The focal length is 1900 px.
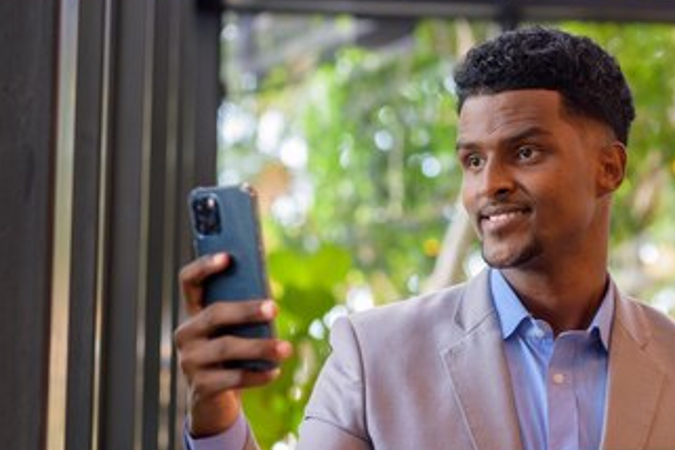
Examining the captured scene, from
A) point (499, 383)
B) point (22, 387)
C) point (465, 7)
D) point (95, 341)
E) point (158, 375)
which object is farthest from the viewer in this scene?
point (465, 7)

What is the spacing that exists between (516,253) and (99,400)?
51.1 inches

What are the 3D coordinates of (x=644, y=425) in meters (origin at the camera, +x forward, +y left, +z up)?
(2.51, -0.41, -0.27)

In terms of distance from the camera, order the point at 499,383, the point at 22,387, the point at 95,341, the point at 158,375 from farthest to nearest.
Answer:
the point at 158,375
the point at 95,341
the point at 499,383
the point at 22,387

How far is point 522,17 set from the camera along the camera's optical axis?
6.76m

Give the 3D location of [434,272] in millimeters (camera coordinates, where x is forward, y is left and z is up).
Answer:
(6861, -349, -170)

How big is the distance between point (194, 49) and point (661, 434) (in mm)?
3957

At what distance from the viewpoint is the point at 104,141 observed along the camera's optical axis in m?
3.53

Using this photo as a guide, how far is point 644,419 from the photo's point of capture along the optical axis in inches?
98.9

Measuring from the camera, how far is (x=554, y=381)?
258 centimetres

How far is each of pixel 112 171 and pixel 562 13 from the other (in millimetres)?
3279

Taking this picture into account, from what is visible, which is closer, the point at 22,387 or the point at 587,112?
the point at 22,387

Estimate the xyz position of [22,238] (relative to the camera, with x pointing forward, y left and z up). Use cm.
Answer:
(213, 35, -2)

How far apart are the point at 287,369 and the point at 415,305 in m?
2.00

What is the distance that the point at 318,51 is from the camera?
22.6ft

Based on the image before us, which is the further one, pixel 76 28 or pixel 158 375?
pixel 158 375

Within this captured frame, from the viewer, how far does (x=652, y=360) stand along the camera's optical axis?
2.59 meters

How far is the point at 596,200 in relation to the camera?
8.67 feet

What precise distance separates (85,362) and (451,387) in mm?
847

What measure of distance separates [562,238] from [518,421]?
25cm

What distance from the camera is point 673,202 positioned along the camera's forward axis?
749 cm

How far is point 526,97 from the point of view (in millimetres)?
2518

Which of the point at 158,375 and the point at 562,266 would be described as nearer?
the point at 562,266
